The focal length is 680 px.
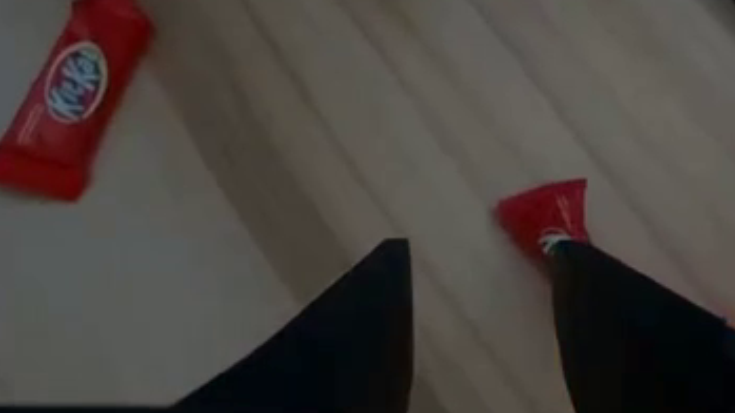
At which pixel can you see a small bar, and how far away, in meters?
(546, 213), 0.268 meters

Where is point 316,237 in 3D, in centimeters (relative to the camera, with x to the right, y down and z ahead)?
(-1.9, 1.2, 27.3)

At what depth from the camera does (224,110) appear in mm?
290

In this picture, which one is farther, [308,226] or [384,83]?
[384,83]

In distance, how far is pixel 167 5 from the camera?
307 mm

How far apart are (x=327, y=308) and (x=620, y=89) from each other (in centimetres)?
26.9

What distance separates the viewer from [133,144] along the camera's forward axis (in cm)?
28.2

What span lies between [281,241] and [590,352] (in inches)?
7.63

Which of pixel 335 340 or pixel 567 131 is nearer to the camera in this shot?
pixel 335 340

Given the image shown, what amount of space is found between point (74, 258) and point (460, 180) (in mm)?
151

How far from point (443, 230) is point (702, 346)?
0.690 ft

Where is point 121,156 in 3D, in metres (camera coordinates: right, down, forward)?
(-0.097, -0.020, 0.279)

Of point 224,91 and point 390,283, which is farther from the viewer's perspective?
point 224,91

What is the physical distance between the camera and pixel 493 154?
0.960ft

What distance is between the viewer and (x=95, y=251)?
10.44 inches

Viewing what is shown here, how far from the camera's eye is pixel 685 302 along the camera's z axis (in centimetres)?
8.0

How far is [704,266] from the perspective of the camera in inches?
11.07

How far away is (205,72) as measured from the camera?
296 mm
